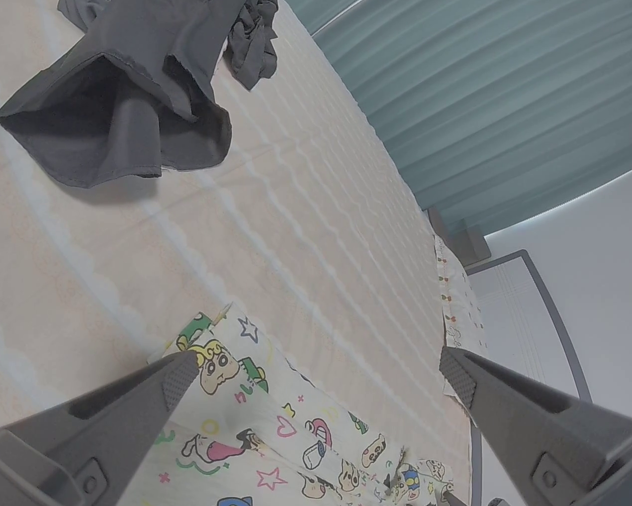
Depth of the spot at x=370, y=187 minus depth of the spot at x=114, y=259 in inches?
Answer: 21.6 inches.
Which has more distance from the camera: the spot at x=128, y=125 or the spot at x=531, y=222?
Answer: The spot at x=531, y=222.
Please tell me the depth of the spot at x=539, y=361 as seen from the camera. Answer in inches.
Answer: 32.6 inches.
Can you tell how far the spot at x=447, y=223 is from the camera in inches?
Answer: 66.6 inches.
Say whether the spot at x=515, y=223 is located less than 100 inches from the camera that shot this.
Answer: Yes.
